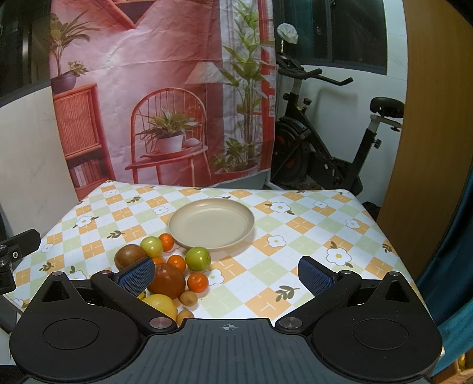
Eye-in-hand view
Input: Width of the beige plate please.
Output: roughly 19.4 cm
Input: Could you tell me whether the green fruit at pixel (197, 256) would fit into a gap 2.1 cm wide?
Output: no
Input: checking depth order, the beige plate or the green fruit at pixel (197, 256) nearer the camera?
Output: the green fruit
